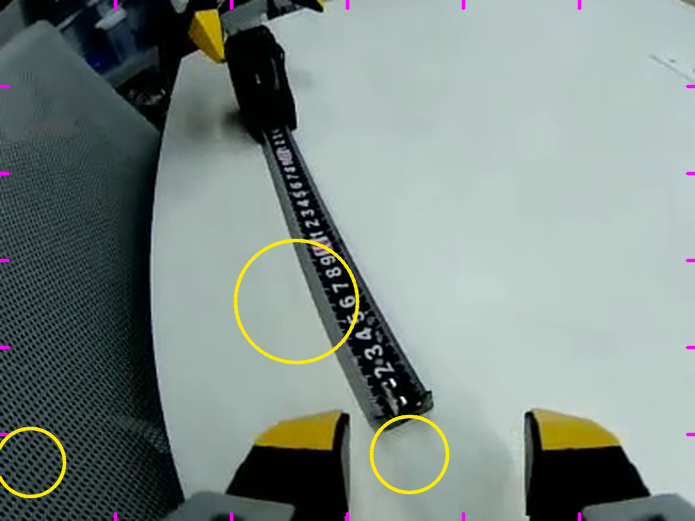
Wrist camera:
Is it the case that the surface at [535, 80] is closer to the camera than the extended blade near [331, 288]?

No

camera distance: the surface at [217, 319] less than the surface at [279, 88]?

Yes

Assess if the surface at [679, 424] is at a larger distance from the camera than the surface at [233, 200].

No

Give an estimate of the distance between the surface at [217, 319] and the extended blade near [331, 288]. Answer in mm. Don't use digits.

Seventy-three millimetres

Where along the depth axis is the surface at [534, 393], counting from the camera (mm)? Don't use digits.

One hundred forty-seven millimetres

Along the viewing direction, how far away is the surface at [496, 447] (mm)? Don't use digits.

One hundred thirty-eight millimetres

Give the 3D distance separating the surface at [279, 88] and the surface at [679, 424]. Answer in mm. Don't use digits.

Three hundred forty-four millimetres

